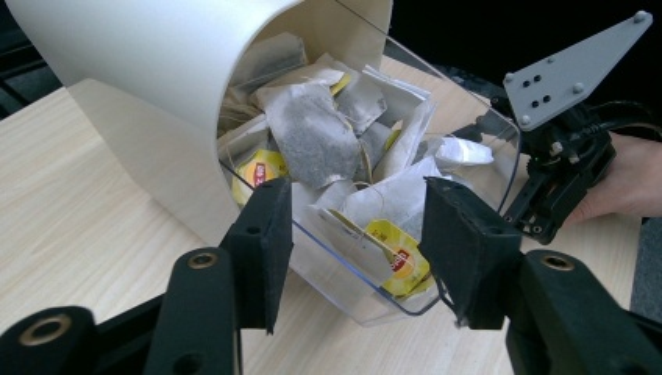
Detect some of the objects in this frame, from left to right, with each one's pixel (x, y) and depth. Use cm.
yellow tea tag: [264, 164], 17.6 cm
tea bag: [266, 60], 21.2 cm
tea bag: [319, 149], 16.8 cm
tea bag: [361, 102], 20.9 cm
tea bag: [398, 199], 15.5 cm
tea bag: [402, 97], 20.1 cm
tea bag: [403, 152], 17.2 cm
yellow tea tag: [409, 269], 15.0 cm

